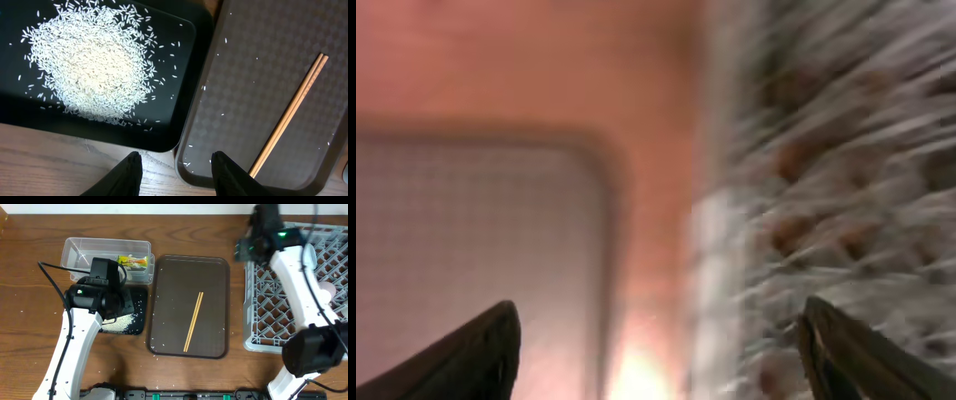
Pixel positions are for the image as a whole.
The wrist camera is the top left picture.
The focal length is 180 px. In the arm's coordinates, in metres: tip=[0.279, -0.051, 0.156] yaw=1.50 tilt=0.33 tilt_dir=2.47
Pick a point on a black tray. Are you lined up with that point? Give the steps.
Black tray: at (187, 81)
Spot straight below the gripper: (153, 100)
Offset right in the image ≈ 0.048 m
Offset up in the image ≈ 0.027 m
Image right, in the arm's axes = (cos(yaw), sin(yaw)) = (cos(1.50), sin(1.50)) = (0.071, 0.997)
Image up, in the arm's axes = (-sin(yaw), cos(yaw)) = (-0.997, 0.071)
Move = offset right × image right + offset up × image up = 0.048 × (0.071, 0.997) + 0.027 × (-0.997, 0.071) = (-0.024, 0.050) m
Goal = tip + move = (0.279, -0.051) + (-0.024, 0.050) = (0.255, -0.001) m
Distance to move = √((-0.024)² + 0.050²) = 0.055 m
Lined up (within 0.02 m)? 0.055 ≥ 0.02, so no
